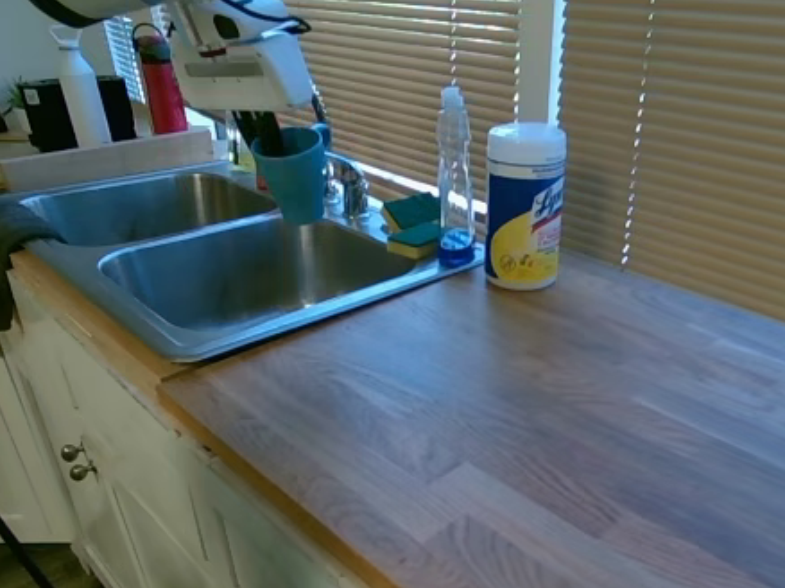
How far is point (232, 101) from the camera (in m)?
0.815
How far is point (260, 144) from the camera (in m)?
0.847
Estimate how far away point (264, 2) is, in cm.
73.3
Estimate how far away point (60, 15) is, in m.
0.658
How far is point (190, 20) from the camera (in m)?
0.734
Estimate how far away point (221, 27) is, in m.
0.727
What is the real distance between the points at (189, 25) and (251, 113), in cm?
10.9
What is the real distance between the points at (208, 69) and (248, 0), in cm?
10.8
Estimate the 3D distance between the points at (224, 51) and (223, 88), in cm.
5.3
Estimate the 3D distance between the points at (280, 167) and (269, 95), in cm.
11.2
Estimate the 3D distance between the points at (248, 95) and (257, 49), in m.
0.074
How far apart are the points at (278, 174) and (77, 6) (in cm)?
27.0
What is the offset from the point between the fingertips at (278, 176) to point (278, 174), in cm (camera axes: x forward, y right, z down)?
-1.2, 0.3, 0.1
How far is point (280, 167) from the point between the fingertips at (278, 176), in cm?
1.7
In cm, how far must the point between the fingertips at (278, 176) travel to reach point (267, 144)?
5.0
